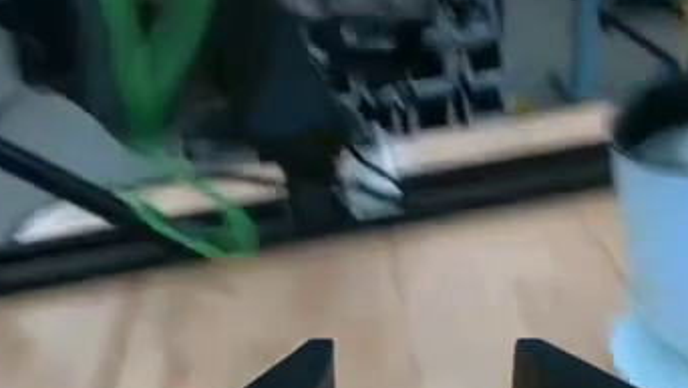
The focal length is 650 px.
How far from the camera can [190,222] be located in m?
0.650

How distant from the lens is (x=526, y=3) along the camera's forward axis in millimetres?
3683

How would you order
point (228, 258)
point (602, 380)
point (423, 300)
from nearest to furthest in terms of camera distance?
point (602, 380), point (423, 300), point (228, 258)

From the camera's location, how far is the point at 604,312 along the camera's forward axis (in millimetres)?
488

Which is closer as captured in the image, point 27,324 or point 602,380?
point 602,380

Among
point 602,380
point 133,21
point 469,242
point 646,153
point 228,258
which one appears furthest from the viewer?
point 228,258

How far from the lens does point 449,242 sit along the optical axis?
0.601 meters

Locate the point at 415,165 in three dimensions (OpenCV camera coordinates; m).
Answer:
(0.078, -0.029, 0.707)

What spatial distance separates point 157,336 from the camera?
21.81 inches

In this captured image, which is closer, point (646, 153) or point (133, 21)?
point (133, 21)

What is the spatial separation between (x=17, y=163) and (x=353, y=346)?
34.0cm

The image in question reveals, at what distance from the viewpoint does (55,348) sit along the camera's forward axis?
0.565 meters

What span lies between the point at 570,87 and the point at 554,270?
7.645ft

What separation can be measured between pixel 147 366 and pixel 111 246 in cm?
18.6

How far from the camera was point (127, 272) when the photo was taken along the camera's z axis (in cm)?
64.8

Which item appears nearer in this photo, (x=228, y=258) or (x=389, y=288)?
(x=389, y=288)

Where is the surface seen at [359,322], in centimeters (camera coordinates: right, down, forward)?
(1.3, 10.6, 52.8)

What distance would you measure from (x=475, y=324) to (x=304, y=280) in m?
0.166

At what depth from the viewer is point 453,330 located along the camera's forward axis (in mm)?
500

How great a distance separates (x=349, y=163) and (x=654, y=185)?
1.231 ft

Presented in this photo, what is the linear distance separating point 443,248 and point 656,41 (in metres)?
2.833

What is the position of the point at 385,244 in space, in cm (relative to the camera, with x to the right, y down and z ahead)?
(3.9, 4.9, 61.5)

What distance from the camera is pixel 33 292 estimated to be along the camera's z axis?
649 mm
